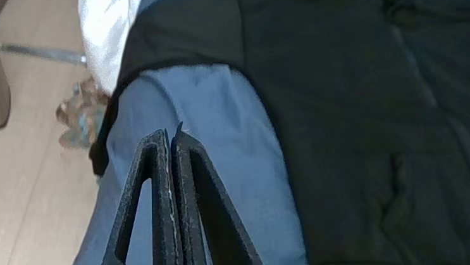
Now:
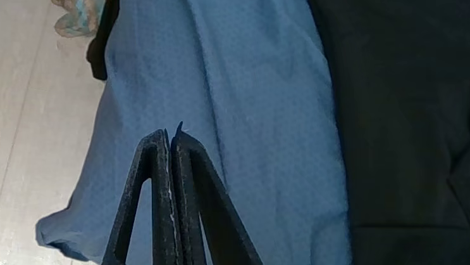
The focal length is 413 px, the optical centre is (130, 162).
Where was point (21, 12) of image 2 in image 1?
[31, 127]
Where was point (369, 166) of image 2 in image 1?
[318, 216]
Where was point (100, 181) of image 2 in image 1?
[103, 235]
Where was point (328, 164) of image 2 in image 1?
[286, 217]
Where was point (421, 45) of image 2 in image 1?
[348, 130]
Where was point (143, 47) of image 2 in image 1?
[137, 133]
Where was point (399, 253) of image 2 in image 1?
out of view
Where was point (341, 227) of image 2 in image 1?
out of view
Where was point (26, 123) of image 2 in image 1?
[29, 222]
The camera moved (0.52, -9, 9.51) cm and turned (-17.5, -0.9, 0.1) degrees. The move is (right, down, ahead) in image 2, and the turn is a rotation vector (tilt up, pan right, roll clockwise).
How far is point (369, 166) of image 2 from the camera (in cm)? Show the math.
Same point in image 1: (318, 216)
Lens distortion: small
Corrected for the turn = (318, 216) rotated by (17.5, 0.9, -0.1) degrees = (327, 88)
Parallax in y = 88 - 166 = -78 px
Pixels from centre = 88 - 162 = -74 px
Depth = (focal length × move down - pixels from centre × move ahead) / parallax = (413 × (-9) - (-74) × 9.51) / (-78) = (-3717 - (-703.74)) / (-78) = -3013.26 / (-78) = 38.6 cm
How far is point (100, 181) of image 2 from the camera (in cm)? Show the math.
Same point in image 1: (103, 235)
Lens distortion: small
Corrected for the turn = (103, 235) rotated by (17.5, 0.9, -0.1) degrees = (110, 108)
Parallax in y = 108 - 181 = -73 px
Pixels from centre = 108 - 162 = -54 px
Depth = (focal length × move down - pixels from centre × move ahead) / parallax = (413 × (-9) - (-54) × 9.51) / (-73) = (-3717 - (-513.54)) / (-73) = -3203.46 / (-73) = 43.9 cm
